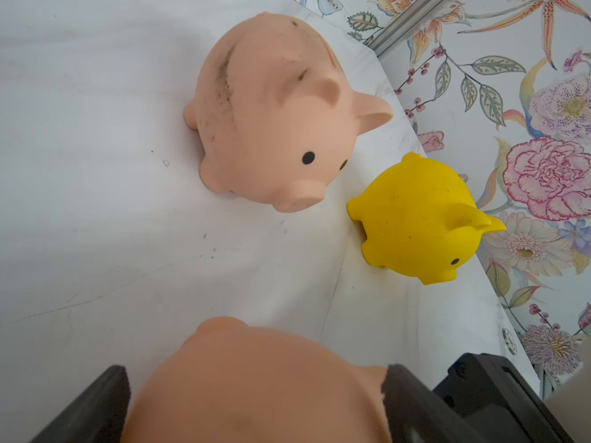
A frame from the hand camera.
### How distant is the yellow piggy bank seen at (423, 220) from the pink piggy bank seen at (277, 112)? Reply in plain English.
182mm

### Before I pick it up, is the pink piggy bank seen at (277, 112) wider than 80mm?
Yes

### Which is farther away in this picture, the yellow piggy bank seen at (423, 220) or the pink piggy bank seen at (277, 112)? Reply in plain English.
The yellow piggy bank is more distant.

